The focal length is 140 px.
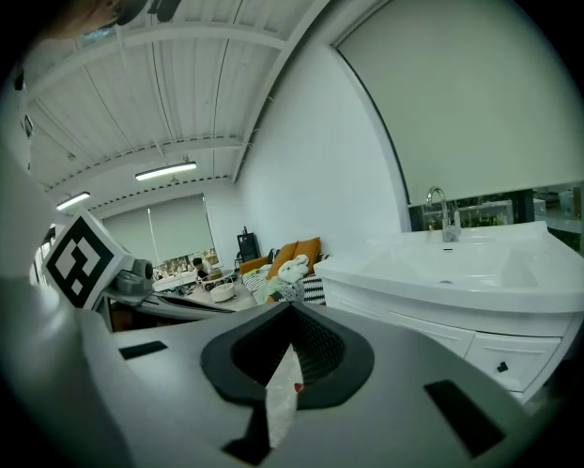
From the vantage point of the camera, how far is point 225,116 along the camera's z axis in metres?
1.732

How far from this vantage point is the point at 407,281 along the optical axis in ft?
1.030

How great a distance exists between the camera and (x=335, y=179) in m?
1.049

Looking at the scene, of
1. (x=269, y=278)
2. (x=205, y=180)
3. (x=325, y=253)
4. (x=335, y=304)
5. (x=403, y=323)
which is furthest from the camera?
(x=205, y=180)

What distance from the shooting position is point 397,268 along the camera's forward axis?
40.9cm

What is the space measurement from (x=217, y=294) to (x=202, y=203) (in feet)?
9.336

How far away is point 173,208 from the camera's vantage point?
3.309 m

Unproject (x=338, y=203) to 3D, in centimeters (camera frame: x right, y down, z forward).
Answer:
(37.1, -24.3, 108.8)

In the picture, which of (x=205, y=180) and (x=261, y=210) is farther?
(x=205, y=180)

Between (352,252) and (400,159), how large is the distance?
70.8cm

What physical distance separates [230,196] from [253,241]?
172.1 cm

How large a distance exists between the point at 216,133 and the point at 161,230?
3.065m

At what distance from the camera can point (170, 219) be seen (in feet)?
10.739

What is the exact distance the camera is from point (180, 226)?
11.181ft

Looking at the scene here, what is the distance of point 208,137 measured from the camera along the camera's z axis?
6.818 feet

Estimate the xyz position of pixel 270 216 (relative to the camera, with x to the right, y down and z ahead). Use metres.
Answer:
(-0.351, -0.289, 2.325)

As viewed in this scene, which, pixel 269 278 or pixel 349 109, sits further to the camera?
pixel 269 278
